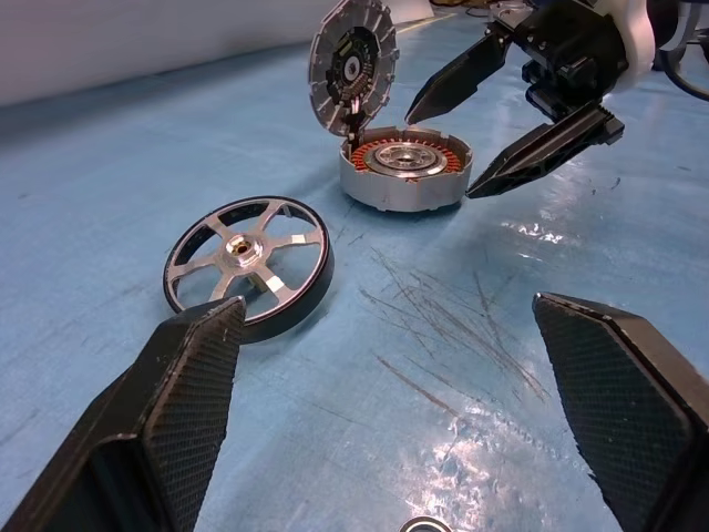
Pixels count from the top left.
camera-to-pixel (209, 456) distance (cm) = 8
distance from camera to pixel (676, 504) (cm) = 6
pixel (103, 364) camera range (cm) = 19
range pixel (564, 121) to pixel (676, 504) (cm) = 21
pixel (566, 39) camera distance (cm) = 22
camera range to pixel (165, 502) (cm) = 7
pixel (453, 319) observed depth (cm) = 21
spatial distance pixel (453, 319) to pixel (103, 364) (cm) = 16
